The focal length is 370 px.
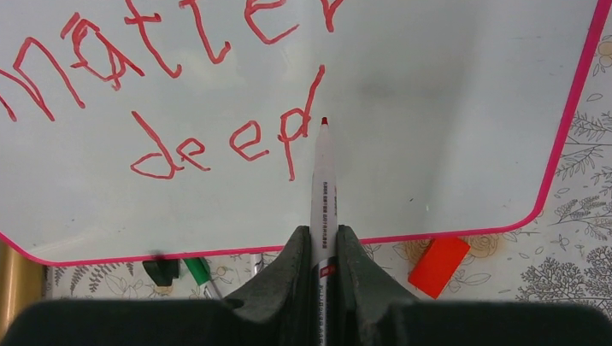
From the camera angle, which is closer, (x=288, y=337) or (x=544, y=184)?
(x=288, y=337)

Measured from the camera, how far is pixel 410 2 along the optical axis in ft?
0.54

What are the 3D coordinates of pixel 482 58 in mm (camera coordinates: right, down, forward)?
(87, -56, 179)

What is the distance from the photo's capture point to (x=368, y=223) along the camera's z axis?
10.71 inches

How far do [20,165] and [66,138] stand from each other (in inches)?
1.87

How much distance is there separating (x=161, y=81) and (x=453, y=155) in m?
0.17

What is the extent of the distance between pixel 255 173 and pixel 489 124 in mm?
145

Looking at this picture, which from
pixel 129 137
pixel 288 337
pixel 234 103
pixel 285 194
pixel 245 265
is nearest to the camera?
pixel 288 337

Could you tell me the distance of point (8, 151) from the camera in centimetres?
24.5

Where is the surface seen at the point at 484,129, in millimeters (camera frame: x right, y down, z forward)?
(103, -25, 208)

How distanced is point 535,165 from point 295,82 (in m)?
0.16

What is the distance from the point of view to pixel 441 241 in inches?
11.01

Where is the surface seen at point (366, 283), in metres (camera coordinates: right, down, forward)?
(0.014, 0.026, 0.087)

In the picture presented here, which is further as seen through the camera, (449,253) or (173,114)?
(449,253)

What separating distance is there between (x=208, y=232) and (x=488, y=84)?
22.0 cm

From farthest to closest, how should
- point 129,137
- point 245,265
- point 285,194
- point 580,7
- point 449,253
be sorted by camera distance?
point 245,265 > point 449,253 > point 285,194 > point 129,137 > point 580,7

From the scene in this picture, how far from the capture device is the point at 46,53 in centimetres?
19.7

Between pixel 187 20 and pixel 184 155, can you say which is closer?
pixel 187 20

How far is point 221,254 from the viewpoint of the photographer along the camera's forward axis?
0.31 m

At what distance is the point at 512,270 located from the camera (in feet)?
0.92

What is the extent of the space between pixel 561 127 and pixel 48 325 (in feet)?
0.80

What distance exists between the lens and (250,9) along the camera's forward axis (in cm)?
17.3

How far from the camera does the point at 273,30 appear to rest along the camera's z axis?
0.587ft
